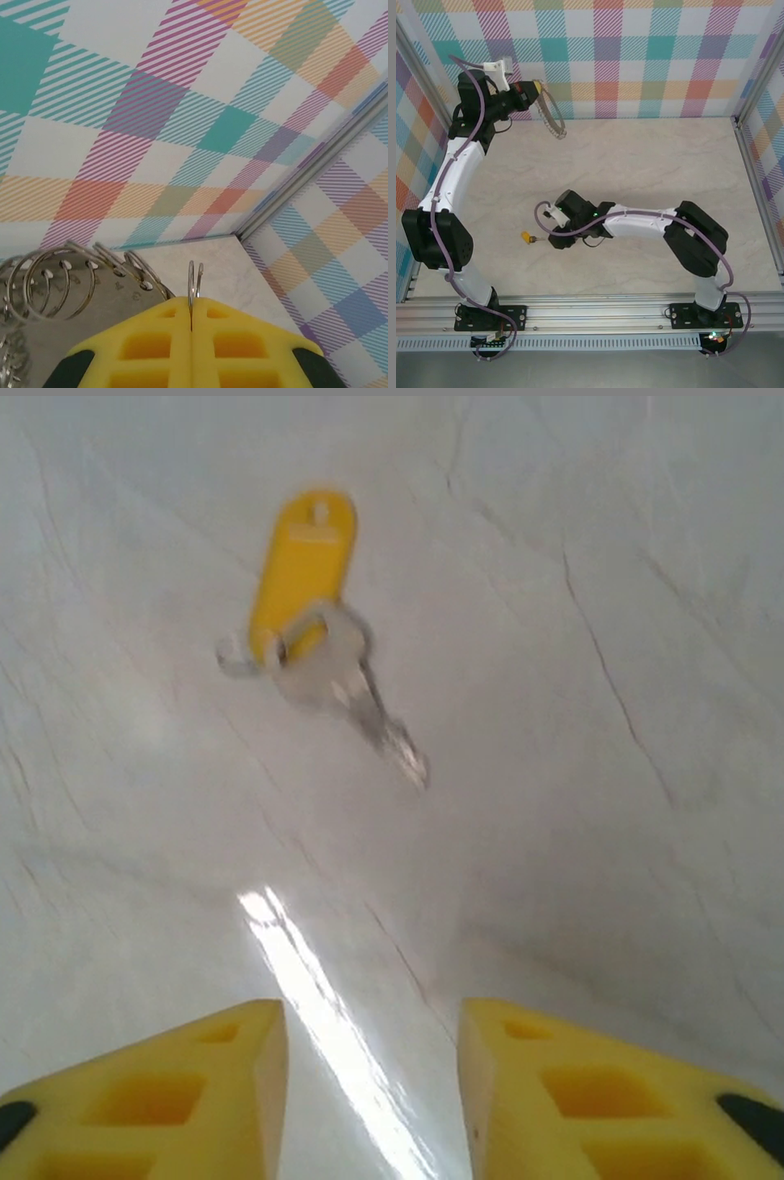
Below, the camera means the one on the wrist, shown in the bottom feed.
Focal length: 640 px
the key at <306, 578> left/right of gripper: left
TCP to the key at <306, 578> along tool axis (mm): 103
